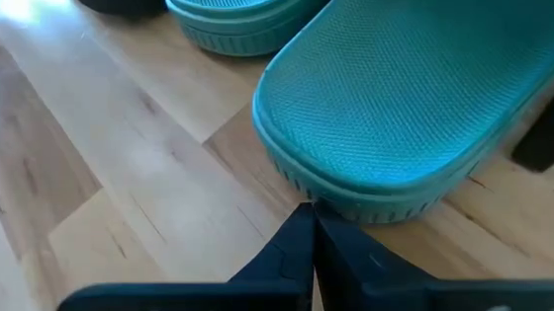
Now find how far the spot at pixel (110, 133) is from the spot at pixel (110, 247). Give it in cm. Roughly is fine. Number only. 6
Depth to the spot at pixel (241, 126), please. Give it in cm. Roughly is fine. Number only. 14
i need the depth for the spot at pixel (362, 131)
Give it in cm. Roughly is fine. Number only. 10
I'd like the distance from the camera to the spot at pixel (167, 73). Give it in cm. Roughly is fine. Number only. 17
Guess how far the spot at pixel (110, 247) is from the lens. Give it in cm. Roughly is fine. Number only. 13
